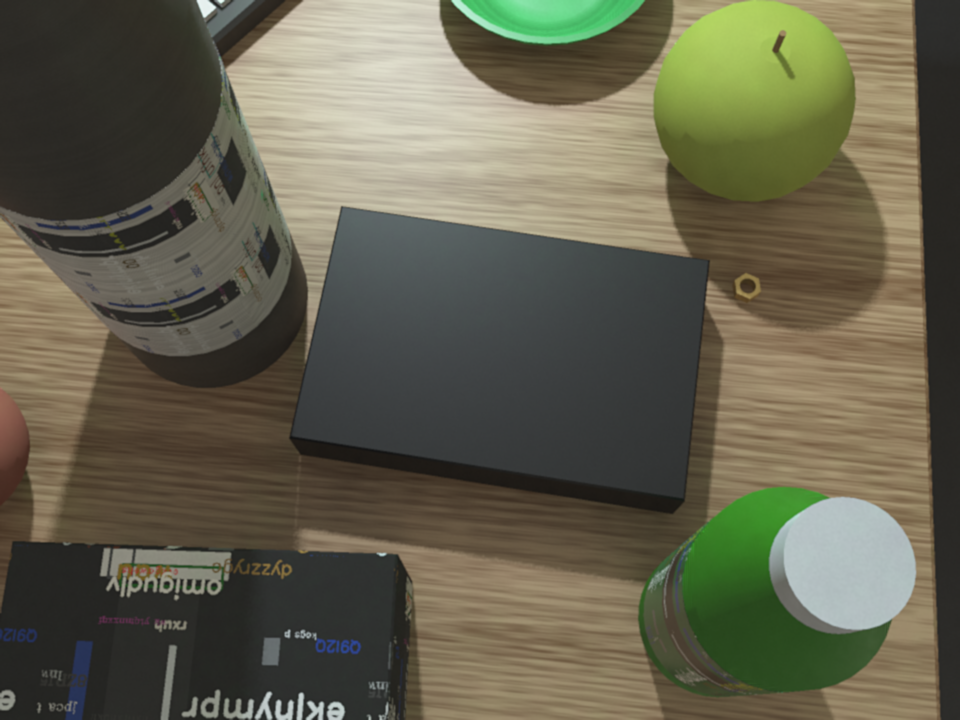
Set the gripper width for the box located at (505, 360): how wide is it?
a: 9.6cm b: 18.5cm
a: 9.6cm

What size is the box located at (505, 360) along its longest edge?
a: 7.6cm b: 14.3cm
b: 14.3cm

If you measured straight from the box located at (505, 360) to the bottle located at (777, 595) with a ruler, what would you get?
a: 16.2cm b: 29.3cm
a: 16.2cm

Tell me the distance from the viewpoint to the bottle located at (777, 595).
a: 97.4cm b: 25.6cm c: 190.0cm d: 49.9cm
b: 25.6cm

